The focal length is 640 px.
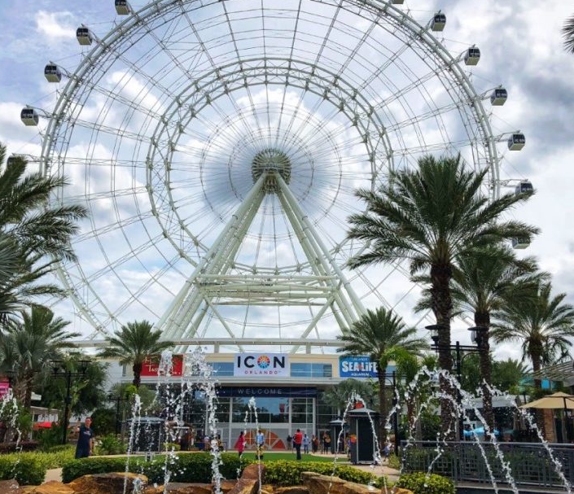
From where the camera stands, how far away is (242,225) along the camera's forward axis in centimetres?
4416

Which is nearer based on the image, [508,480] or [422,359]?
[508,480]

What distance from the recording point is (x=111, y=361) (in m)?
49.5

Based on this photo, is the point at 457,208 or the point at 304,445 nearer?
the point at 457,208

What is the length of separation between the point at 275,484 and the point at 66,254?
415 inches

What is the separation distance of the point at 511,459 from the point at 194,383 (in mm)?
33896

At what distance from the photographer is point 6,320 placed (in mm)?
16633

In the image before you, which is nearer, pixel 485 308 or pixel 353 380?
pixel 485 308

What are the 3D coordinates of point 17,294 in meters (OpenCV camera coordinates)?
(-8.73, 1.53, 20.87)

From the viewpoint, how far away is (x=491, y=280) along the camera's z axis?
24136 millimetres

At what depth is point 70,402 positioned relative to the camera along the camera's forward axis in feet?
105

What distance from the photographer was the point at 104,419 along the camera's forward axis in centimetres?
4301

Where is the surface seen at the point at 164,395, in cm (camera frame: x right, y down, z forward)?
(-887, 1084, 4661)

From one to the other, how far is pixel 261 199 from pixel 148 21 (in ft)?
44.8

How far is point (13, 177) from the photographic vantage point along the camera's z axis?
18932 mm

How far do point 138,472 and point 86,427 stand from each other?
287 cm

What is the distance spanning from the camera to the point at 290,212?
44.2 meters

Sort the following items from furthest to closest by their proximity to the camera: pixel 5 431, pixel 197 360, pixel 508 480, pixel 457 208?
pixel 197 360 → pixel 5 431 → pixel 457 208 → pixel 508 480

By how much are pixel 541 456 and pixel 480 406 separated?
32.6 m

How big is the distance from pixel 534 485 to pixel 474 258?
1093cm

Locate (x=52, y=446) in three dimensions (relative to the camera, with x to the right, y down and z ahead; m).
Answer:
(-10.18, 8.67, 27.87)

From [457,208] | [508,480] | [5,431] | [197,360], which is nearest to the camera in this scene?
[508,480]

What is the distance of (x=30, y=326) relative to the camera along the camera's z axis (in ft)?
112
